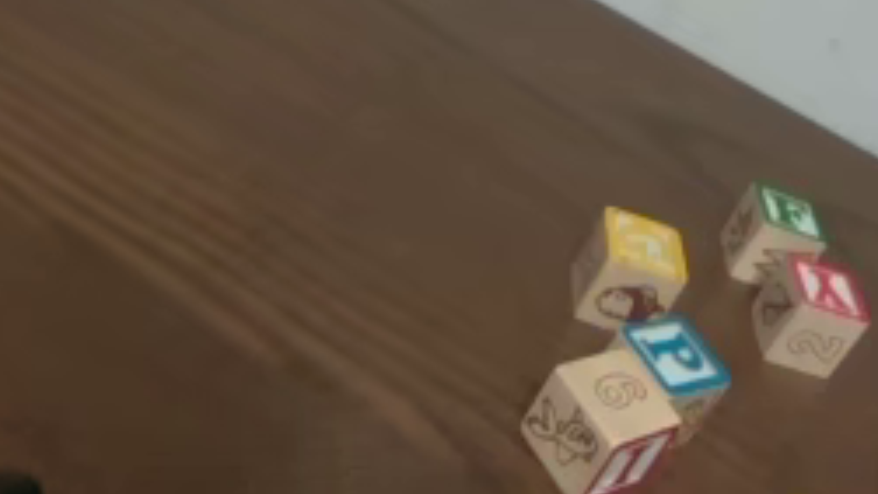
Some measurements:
Query: The yellow-faced cube located at column 627, row 278 or the plain cube located at column 603, row 418: which one is farther away from the camera?
Result: yellow-faced cube
Query: Grasp planning: width of the yellow-faced cube located at column 627, row 278? (Unit: m) No need to be exact. Just the number.
Result: 0.04
Query: What's the plain cube located at column 603, row 418's width? (Unit: m) No need to be exact. Just the number.
Result: 0.04
